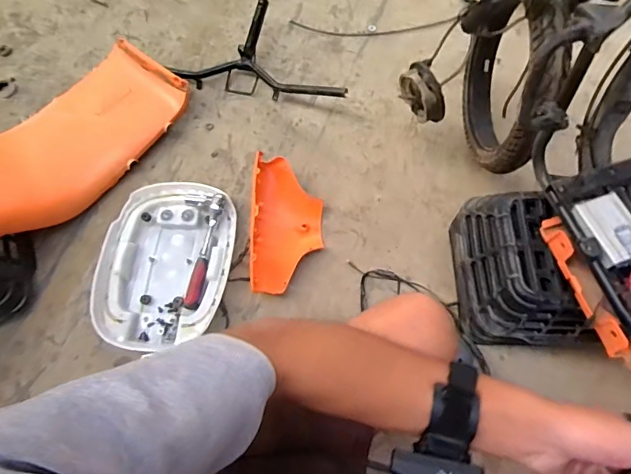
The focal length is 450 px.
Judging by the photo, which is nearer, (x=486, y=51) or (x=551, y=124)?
(x=551, y=124)

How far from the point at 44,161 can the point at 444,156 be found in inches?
34.33

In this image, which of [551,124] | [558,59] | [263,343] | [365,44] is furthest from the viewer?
[365,44]

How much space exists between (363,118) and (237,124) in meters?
0.308

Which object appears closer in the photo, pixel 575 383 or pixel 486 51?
pixel 575 383

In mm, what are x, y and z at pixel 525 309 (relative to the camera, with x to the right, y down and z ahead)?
(332, 113, 715)

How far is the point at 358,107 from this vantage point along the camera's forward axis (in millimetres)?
1110

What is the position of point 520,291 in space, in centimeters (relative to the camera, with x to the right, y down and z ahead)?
(31.9, 8.4, 70.5)

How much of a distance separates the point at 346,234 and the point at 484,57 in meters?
0.498

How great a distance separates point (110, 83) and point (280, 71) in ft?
1.344

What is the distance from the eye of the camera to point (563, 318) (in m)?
0.722

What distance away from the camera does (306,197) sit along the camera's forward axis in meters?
0.997

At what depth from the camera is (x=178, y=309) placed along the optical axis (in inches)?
35.41

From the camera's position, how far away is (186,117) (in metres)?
1.095

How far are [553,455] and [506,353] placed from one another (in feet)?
1.859

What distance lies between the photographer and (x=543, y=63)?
52.2 cm

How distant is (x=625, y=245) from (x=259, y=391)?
56.9 cm

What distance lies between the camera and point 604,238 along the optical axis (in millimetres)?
636

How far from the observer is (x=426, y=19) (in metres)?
1.235

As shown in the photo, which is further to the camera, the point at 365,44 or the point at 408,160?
the point at 365,44

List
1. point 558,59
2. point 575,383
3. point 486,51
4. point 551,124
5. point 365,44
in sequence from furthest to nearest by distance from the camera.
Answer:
point 365,44
point 486,51
point 575,383
point 558,59
point 551,124

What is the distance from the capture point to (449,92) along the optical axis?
1067mm

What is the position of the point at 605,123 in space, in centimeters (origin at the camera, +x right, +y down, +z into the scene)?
(42.1, -16.5, 64.2)
